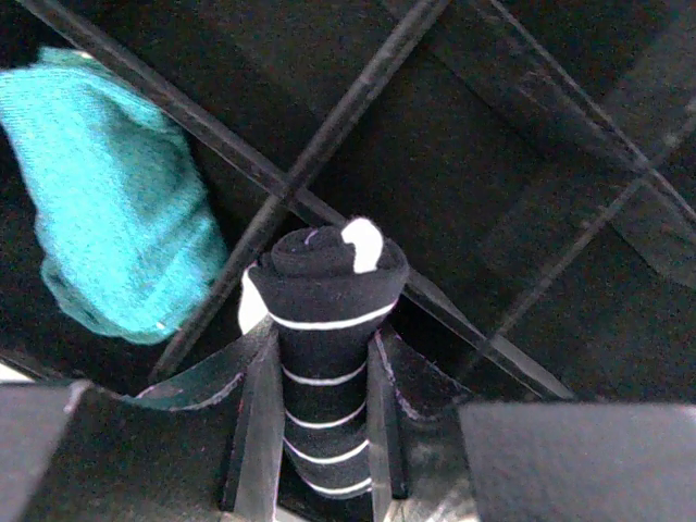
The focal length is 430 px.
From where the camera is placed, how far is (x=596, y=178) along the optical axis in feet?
0.484

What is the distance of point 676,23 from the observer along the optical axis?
0.550 feet

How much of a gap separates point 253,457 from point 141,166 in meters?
0.093

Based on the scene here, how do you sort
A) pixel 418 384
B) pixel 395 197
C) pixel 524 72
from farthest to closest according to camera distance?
1. pixel 395 197
2. pixel 524 72
3. pixel 418 384

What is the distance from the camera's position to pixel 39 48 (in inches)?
4.74

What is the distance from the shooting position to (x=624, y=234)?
18.9cm

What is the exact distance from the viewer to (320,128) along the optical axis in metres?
0.166

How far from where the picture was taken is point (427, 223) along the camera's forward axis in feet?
0.600

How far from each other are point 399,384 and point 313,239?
0.049 m

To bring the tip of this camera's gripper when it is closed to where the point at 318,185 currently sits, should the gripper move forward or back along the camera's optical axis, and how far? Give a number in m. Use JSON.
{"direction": "forward", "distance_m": 0.025}

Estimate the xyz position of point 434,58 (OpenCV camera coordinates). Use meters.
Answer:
(0.034, -0.080, 0.164)

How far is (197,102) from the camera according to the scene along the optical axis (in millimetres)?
161

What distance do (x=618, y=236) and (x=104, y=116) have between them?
0.210 metres

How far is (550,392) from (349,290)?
112 mm

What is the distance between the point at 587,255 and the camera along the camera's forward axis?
19.7cm

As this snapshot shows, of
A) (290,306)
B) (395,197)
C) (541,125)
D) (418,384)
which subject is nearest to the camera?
(418,384)

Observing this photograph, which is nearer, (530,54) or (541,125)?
(530,54)

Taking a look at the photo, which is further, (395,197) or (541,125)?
(395,197)

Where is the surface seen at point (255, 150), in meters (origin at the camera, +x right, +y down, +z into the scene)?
(-0.034, -0.042, 0.158)

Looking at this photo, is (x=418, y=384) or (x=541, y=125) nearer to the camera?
(x=418, y=384)

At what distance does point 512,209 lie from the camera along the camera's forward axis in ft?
0.599

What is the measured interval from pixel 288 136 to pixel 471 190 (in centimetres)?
7.9

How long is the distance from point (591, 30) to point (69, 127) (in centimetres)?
18.9

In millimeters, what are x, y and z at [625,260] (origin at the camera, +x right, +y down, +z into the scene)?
(132, -2, 199)

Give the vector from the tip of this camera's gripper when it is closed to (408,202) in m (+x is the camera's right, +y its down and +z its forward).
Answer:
(0.032, -0.043, 0.030)

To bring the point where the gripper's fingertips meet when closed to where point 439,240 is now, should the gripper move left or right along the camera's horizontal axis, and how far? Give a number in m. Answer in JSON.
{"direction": "right", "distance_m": 0.047}

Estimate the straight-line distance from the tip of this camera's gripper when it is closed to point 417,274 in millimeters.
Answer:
46
